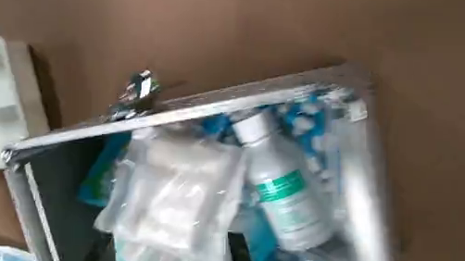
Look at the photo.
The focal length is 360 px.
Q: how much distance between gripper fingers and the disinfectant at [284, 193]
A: 111 millimeters
